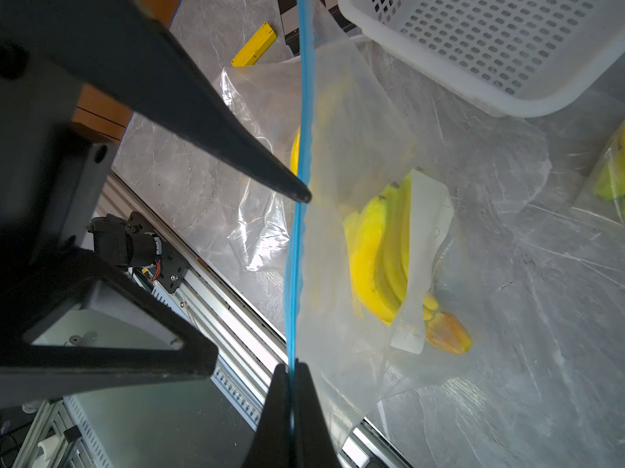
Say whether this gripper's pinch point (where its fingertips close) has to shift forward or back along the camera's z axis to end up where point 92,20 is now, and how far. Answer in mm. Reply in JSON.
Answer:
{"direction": "back", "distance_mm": 49}

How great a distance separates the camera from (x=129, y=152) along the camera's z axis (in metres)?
0.585

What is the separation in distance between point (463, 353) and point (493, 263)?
0.352 feet

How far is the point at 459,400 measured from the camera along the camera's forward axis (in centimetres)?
34.1

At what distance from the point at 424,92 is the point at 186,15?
532 mm

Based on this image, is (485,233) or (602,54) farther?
(485,233)

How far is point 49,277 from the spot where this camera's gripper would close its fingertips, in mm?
96

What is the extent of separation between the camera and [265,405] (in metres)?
0.073

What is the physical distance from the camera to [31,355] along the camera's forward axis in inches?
2.86

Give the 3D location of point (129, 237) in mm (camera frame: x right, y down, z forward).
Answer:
(-342, 6, 465)

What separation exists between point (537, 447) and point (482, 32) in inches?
18.29

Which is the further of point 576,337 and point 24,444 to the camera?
point 24,444

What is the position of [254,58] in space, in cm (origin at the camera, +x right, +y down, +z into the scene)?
(-10.8, -29.8, 46.6)

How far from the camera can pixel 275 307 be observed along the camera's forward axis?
43.3 cm

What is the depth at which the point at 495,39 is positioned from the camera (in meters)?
0.346

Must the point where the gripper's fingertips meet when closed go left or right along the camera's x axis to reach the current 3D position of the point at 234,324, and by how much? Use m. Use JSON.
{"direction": "left", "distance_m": 0.134}

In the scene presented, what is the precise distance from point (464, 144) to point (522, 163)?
0.214 feet

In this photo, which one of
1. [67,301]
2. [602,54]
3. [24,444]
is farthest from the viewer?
[24,444]

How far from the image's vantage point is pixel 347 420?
379 millimetres

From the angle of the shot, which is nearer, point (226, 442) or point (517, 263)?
point (517, 263)

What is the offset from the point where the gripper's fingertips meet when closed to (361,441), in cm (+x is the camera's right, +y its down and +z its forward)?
(7.3, 22.1, 28.1)

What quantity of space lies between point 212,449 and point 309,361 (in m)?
0.263

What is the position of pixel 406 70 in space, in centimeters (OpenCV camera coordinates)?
(13.2, -21.9, 38.3)

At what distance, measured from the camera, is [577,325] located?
30.9 centimetres

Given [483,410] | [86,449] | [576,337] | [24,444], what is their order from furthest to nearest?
[24,444] → [86,449] → [483,410] → [576,337]

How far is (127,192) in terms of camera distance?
0.581 meters

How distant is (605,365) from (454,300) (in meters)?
0.143
